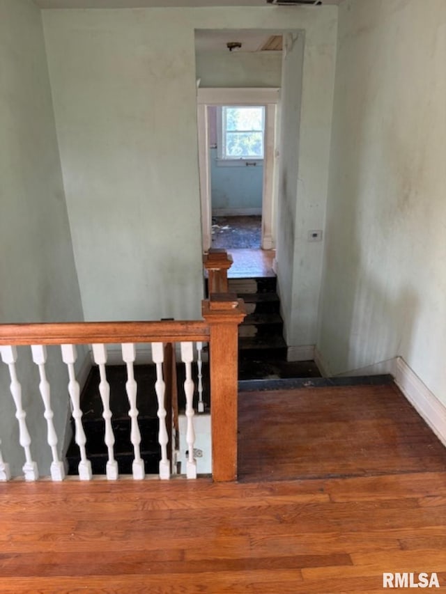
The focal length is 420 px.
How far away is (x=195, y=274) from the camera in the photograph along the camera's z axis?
163 inches

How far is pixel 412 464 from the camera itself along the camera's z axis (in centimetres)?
208

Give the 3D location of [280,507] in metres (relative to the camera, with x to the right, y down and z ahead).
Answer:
(0.25, 0.90, 1.82)

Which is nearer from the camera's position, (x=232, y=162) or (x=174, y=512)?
(x=174, y=512)

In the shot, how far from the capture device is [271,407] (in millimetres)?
2611

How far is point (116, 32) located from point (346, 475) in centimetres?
359

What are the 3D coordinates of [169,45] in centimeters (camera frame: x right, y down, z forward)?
(-43, -204, 345)

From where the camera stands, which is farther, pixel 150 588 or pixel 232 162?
pixel 232 162

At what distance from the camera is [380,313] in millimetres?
2848

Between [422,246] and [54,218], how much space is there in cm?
278

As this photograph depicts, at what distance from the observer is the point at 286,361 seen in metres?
4.55

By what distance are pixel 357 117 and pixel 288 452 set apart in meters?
2.40

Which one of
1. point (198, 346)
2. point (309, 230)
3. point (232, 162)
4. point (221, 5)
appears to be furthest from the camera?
point (232, 162)

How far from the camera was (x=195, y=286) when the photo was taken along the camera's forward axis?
4176 millimetres

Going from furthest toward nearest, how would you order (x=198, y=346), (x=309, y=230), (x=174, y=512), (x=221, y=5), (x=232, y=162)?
(x=232, y=162) > (x=309, y=230) > (x=221, y=5) > (x=198, y=346) > (x=174, y=512)

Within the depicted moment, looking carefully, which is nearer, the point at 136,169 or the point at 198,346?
the point at 198,346

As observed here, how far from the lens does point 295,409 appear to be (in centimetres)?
259

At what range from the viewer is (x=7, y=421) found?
2.50 meters

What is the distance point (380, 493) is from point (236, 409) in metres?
0.77

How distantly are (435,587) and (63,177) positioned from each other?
3.73 m

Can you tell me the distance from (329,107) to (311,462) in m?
2.92

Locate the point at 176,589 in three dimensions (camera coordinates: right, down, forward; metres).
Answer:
(-0.16, 1.03, 1.50)

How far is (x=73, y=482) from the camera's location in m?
1.92
